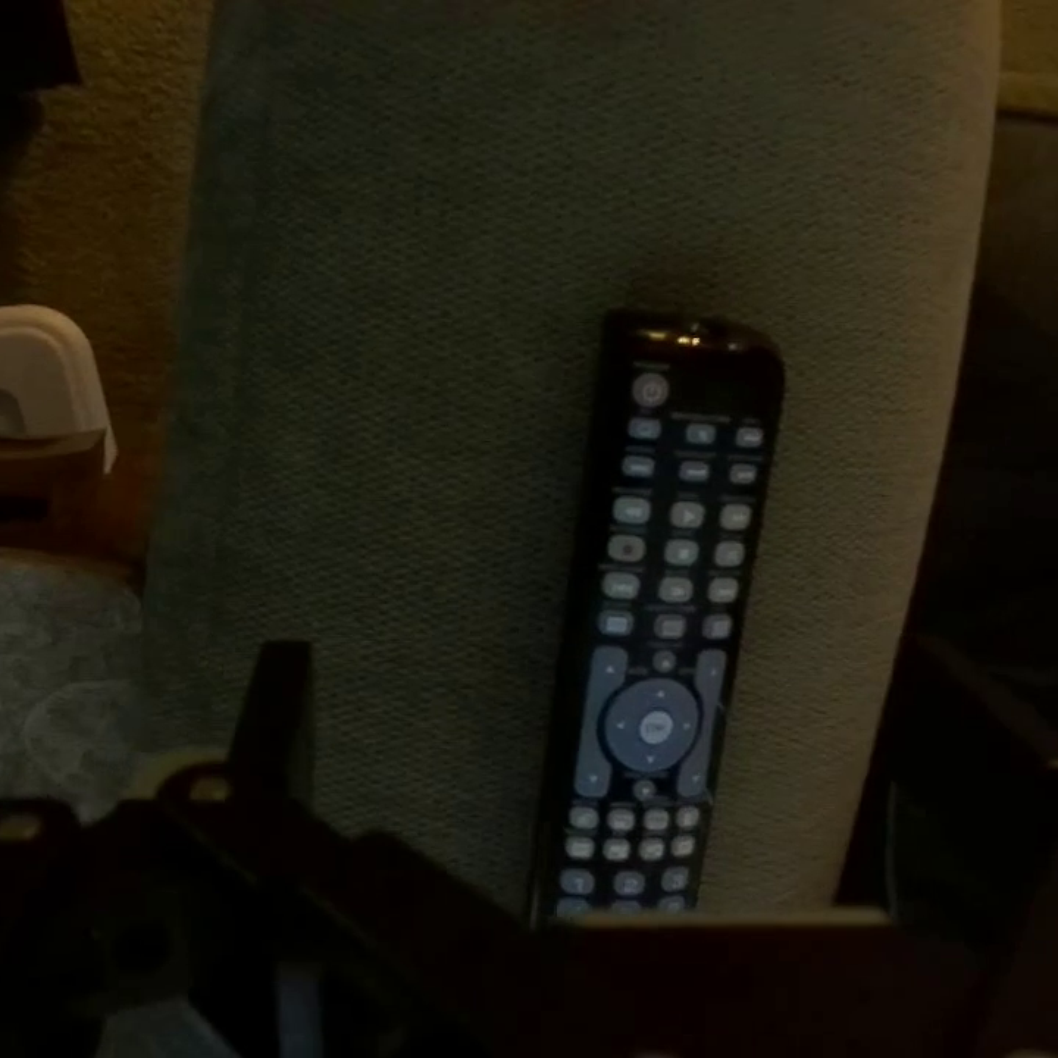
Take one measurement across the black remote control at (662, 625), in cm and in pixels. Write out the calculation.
Actual span ≈ 4.6 cm
Edge pixels: (567, 612), (740, 636)
Span in the image = √((740 - 567)² + (636 - 612)²) = 175 px
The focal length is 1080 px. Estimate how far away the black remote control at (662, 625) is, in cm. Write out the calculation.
Depth = focal length × actual span / span in the image = 1080 × 4.6 / 175 = 28.4 cm
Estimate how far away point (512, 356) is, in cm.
28.3
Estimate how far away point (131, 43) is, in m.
0.91
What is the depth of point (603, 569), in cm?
26.7
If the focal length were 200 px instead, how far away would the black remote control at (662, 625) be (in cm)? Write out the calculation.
Depth = focal length × actual span / span in the image = 200 × 4.6 / 175 = 5.3 cm
